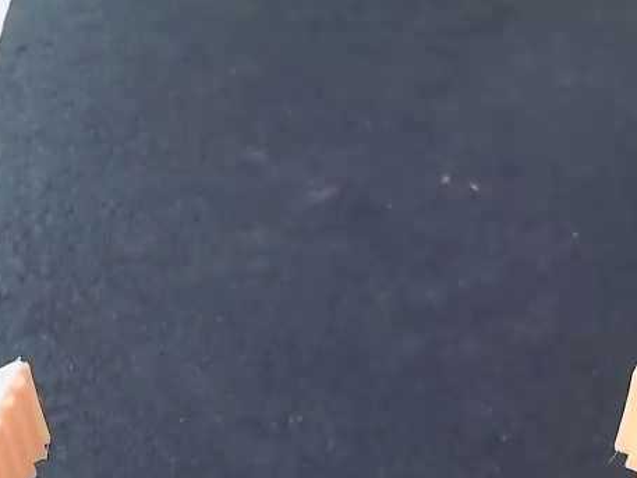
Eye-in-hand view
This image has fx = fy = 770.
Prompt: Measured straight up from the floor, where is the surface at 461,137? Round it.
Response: Approx. 0 centimeters

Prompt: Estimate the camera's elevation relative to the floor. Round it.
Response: Approx. 37 centimeters

